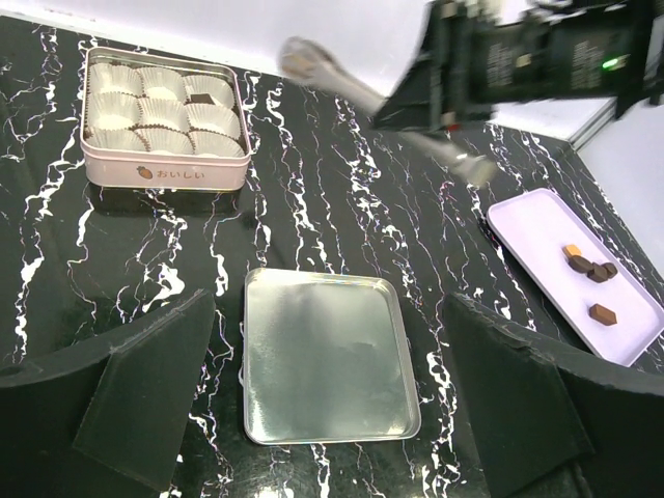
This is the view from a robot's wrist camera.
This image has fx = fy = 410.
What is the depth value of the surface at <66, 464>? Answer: Approx. 6.9 centimetres.
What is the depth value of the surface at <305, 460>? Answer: Approx. 37.1 centimetres.
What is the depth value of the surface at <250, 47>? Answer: Approx. 66.9 centimetres.
